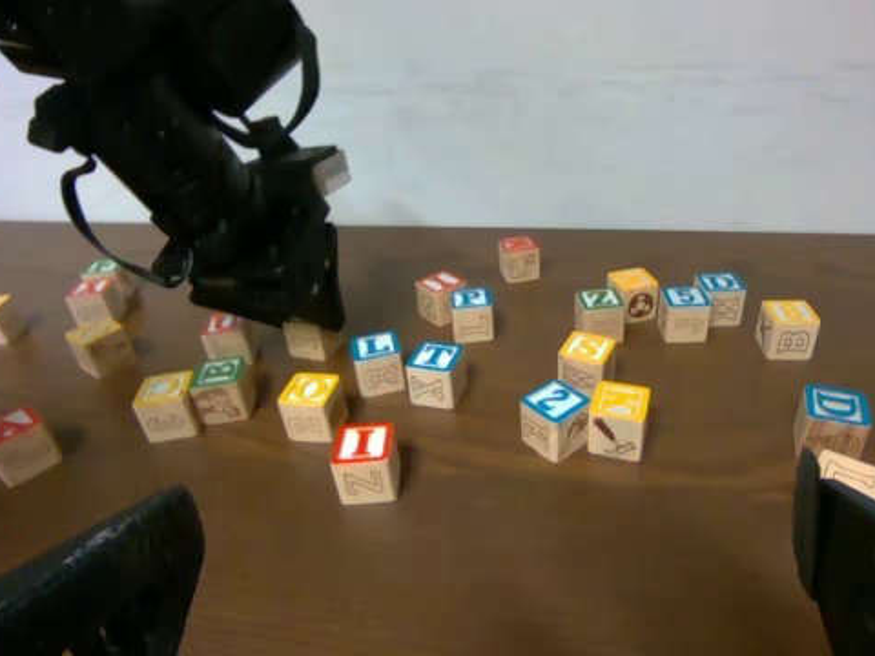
the wooden cube near (15,440) fingertip range - 358 mm
gripper tip distance to the J-marked block near (833,420) - 288 mm
